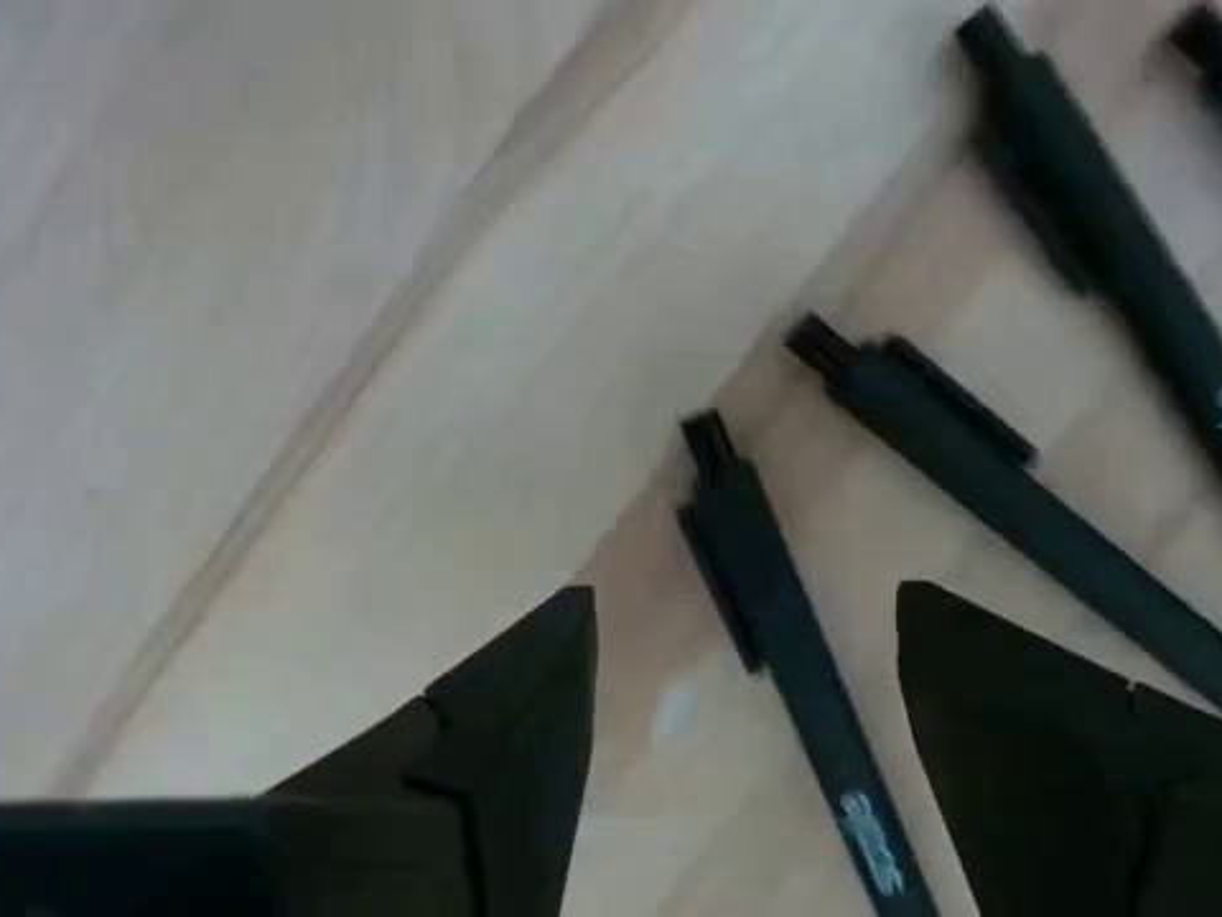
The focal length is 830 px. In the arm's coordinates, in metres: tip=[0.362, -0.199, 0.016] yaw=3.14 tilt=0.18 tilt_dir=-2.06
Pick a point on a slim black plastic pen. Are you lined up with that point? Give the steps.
Slim black plastic pen: at (790, 638)
Going straight down, the gripper lands at: (723, 576)
Offset right in the picture ≈ 0.010 m
Offset up in the picture ≈ -0.009 m
Picture right, in the arm's axes = (cos(yaw), sin(yaw)) = (cos(3.14), sin(3.14)) = (-1.000, 0.002)
Picture up, in the arm's axes = (-sin(yaw), cos(yaw)) = (-0.002, -1.000)
Move = offset right · picture right + offset up · picture up = 0.010 · (-1.000, 0.002) + (-0.009) · (-0.002, -1.000) = (-0.010, 0.009) m
Target = tip + move = (0.362, -0.199) + (-0.010, 0.009) = (0.352, -0.190) m
Distance to move = √((-0.010)² + 0.009²) = 0.013 m
Lined up (within 0.02 m)? 0.013 < 0.02, so yes
